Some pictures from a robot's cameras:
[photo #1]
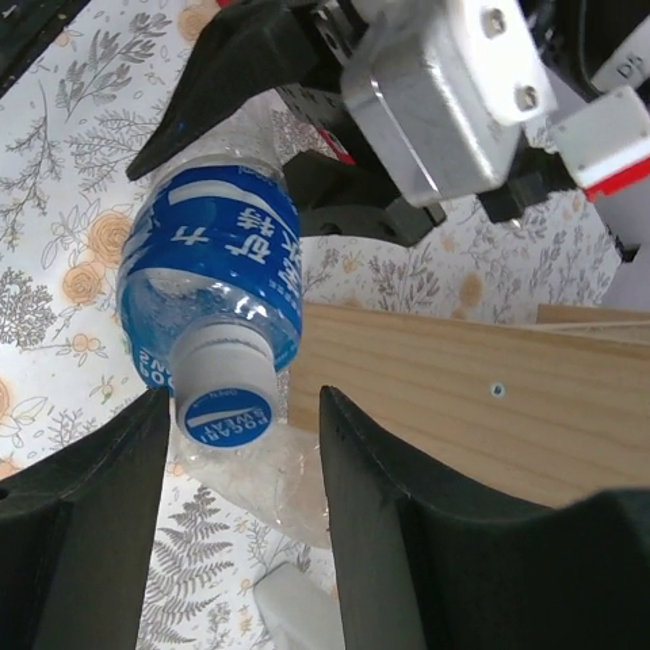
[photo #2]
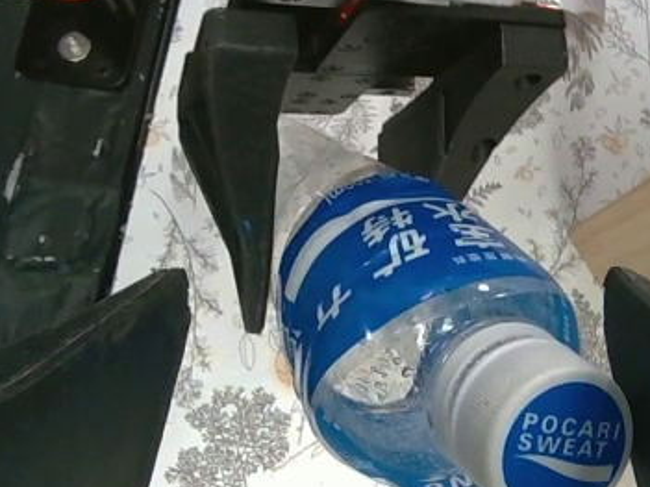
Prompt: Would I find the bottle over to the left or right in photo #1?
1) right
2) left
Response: 2

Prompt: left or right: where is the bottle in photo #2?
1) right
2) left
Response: 1

